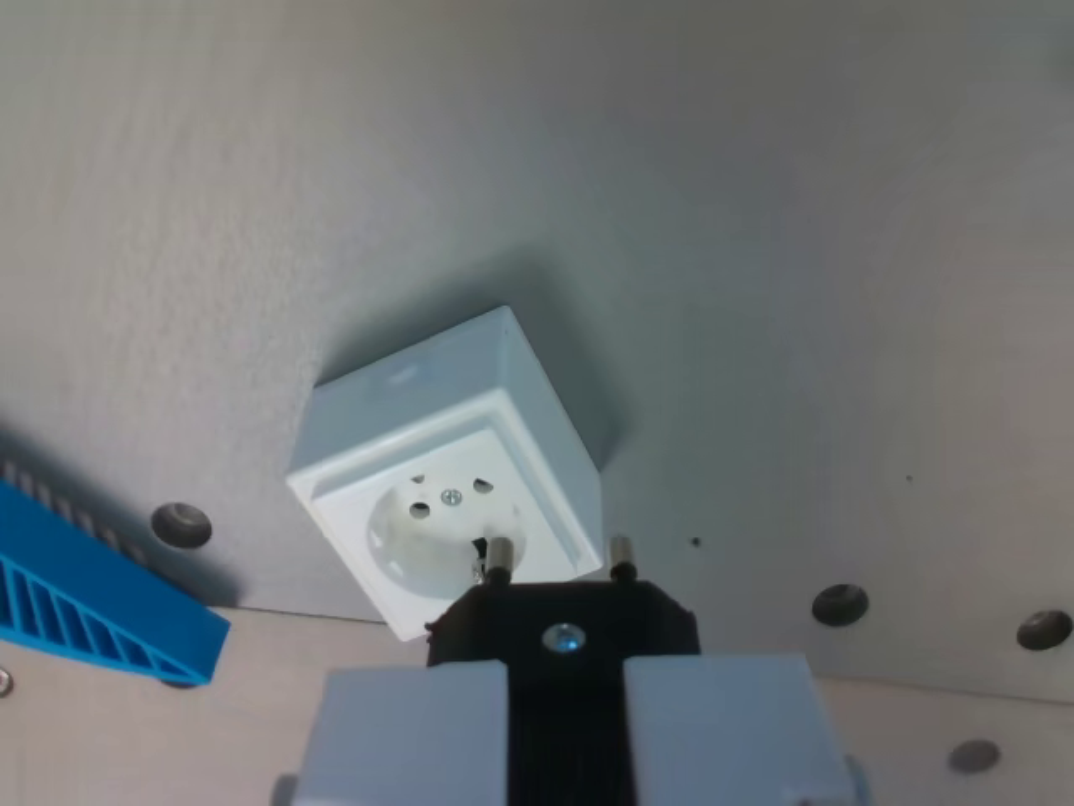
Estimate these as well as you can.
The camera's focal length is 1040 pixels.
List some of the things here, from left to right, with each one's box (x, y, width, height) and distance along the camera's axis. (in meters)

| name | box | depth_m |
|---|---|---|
| blue plastic part | [0, 482, 230, 203] | 0.291 |
| white power socket | [287, 307, 317, 333] | 0.248 |

